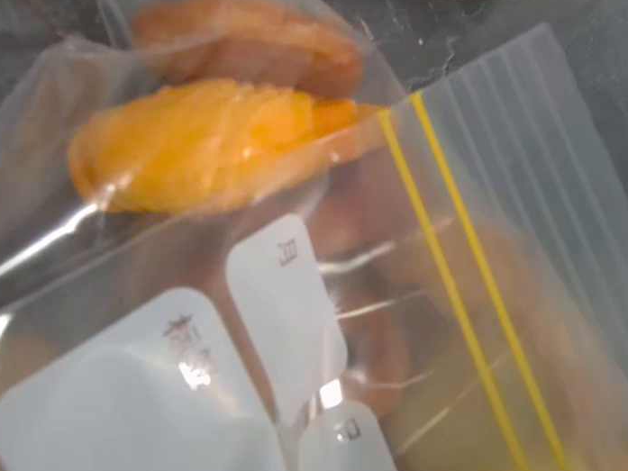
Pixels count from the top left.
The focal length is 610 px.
> Give the 3D distance separating the point at (589, 72) and the point at (261, 86). (in millimeters) Roughly is fine. Number only.
196
> Not the pixel distance, the real one: how far is the point at (306, 130) from the point at (119, 466), in millimeters? Roughly is fine. Number only.
66
> The point at (126, 459) is how far from the camera, in millimeters? Roughly is fine. Number only.
84
> Say the depth of the point at (589, 72). (in millimeters) Roughly is fine. Number only.
263
> From where the camera stands, is the point at (210, 158) or the point at (119, 466) closer?
point at (119, 466)
> Who is nearer to the camera, the point at (261, 86) or the point at (122, 431)?
point at (122, 431)
